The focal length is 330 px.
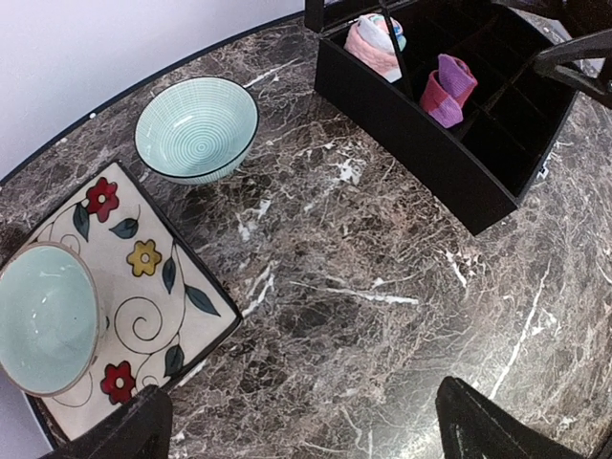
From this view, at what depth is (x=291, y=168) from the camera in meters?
0.318

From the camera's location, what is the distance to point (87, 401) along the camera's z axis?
22.1cm

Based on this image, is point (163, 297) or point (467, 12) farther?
point (467, 12)

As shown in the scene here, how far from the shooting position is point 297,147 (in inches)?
12.86

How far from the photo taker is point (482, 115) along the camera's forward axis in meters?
0.290

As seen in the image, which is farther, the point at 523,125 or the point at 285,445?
the point at 523,125

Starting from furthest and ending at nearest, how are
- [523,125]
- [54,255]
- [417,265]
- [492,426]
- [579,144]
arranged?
[579,144] → [523,125] → [417,265] → [54,255] → [492,426]

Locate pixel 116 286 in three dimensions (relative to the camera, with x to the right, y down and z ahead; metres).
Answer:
(-0.163, 0.050, 0.260)

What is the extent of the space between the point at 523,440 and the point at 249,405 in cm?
23.4

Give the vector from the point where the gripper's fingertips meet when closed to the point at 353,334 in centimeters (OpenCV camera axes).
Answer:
(4.4, 3.4, 17.5)

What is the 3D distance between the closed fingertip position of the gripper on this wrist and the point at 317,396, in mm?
177

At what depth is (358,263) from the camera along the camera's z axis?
0.289 meters

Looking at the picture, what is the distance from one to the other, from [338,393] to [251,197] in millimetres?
192

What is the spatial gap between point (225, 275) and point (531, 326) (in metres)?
0.313

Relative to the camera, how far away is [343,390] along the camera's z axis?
0.823 feet

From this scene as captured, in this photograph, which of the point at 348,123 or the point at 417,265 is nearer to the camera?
the point at 417,265

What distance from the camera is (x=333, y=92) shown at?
333mm

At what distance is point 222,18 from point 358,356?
0.432m

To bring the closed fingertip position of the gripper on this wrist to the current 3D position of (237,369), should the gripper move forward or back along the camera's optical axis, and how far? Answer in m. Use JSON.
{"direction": "forward", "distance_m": 0.161}

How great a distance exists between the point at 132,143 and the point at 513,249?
1.407 feet

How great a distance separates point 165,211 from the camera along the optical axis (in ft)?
0.971

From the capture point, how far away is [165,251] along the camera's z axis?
26.8 cm

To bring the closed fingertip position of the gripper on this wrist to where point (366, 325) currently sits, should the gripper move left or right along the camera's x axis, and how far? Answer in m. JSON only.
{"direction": "right", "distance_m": 0.056}

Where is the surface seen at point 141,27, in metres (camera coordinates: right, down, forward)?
(-0.186, -0.241, 0.307)

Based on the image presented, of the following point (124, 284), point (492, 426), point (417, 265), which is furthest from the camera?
point (417, 265)

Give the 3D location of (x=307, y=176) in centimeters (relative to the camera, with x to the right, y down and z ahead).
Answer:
(0.9, -5.3, 31.6)

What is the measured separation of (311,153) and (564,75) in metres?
0.242
